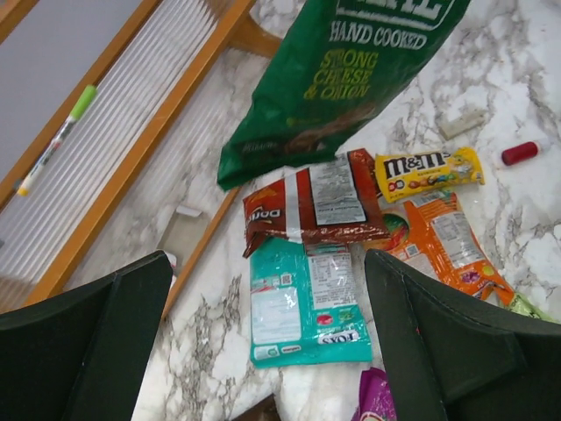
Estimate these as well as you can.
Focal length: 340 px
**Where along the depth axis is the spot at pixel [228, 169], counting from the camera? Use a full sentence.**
The estimated depth of the spot at pixel [228, 169] from the camera is 12.2 in.

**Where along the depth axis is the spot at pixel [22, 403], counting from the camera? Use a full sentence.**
The estimated depth of the spot at pixel [22, 403] from the camera is 2.6 in.

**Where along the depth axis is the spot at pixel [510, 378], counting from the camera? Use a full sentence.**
The estimated depth of the spot at pixel [510, 378] from the camera is 2.2 in.

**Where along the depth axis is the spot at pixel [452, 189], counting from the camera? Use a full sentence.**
The estimated depth of the spot at pixel [452, 189] from the camera is 16.1 in.

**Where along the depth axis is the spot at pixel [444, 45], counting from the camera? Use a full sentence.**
The estimated depth of the spot at pixel [444, 45] from the camera is 19.9 in.

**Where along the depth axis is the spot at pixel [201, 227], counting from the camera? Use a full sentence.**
The estimated depth of the spot at pixel [201, 227] from the camera is 18.7 in.

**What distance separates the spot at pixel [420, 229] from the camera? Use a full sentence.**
Measured from the camera, the spot at pixel [420, 229] is 15.1 in away.

